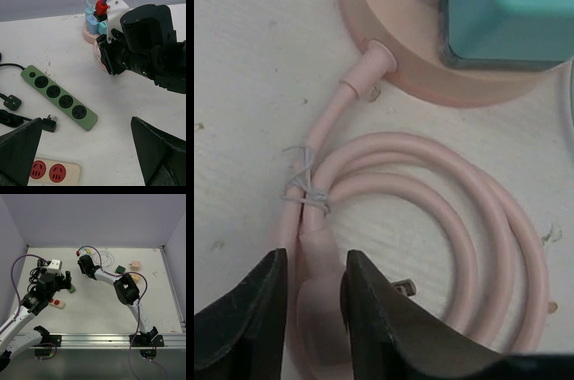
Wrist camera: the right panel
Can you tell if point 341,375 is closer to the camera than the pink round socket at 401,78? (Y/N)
Y
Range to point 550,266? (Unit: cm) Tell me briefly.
Point 550,266 is at a depth of 19.4 cm.
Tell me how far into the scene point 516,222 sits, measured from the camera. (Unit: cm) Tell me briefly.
From where the picture was taken, point 516,222 is about 19.0 cm away.
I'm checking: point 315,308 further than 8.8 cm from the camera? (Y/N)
Y
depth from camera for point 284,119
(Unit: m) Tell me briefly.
The camera sees point 284,119 at a depth of 0.178 m.
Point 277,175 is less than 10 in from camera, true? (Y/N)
Y
